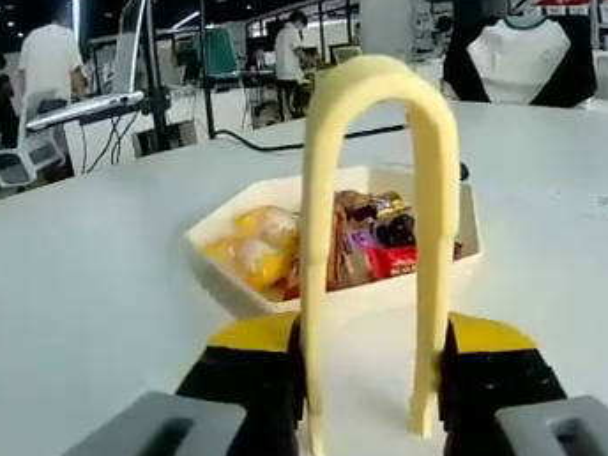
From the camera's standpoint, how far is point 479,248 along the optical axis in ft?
0.616

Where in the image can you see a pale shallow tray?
[230, 281]

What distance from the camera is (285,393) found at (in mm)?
74

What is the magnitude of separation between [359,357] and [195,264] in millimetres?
160

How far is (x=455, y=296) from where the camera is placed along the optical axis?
0.681ft

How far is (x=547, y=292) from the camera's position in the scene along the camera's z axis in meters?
0.187

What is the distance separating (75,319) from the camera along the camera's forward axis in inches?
8.82

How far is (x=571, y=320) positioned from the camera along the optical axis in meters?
0.159

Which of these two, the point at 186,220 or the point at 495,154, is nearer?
the point at 186,220

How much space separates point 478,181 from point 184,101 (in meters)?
2.046

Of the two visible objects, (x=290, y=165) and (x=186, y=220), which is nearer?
(x=186, y=220)

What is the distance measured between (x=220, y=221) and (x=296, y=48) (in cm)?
419.1

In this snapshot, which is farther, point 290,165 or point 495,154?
point 290,165

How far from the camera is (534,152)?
0.420 m

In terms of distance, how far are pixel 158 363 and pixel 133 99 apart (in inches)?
25.33

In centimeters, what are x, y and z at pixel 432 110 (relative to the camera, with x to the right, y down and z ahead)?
(2.0, -1.9, 5.5)

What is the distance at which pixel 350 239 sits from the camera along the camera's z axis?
23.7cm

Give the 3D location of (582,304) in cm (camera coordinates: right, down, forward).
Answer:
(15.2, 5.3, 16.6)
